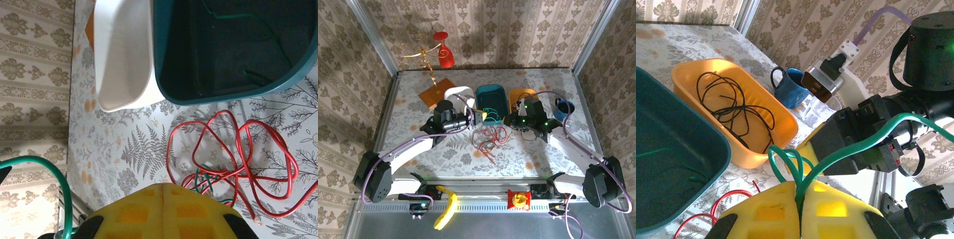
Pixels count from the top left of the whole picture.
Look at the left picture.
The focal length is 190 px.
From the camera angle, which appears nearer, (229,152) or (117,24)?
(229,152)

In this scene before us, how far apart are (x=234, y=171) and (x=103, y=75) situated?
0.281 metres

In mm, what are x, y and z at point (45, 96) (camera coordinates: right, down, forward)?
(-402, -80, 672)

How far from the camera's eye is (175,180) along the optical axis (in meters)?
0.297

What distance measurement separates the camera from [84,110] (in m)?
0.561

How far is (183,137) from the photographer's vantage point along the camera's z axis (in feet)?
0.945

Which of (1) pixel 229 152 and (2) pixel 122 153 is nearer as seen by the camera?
(1) pixel 229 152

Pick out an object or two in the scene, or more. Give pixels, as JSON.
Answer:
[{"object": "short green strand", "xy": [209, 184]}]

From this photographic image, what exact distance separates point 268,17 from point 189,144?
0.588ft

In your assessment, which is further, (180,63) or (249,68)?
(180,63)

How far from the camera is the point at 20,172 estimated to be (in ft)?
2.064

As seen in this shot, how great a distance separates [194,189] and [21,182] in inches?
25.35

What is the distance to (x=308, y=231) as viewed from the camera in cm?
17.7

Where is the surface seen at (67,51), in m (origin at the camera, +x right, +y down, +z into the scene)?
(-0.345, -0.252, 0.716)

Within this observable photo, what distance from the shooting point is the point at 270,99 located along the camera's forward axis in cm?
20.4

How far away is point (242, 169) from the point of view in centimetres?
21.4

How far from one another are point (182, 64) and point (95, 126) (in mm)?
325

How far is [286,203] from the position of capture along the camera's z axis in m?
0.190
